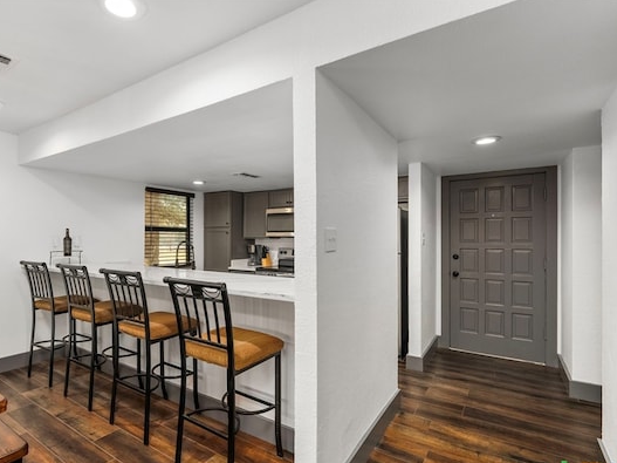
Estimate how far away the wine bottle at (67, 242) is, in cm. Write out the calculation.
Opposite edges: (67, 228), (67, 256)
Real span ≈ 31.4 cm
Apparent span = 256 − 228 = 28 px
Focal length ≈ 350 px
Distance = focal length × real span ÷ apparent span = 350 × 31.4 ÷ 28 = 392.5 cm
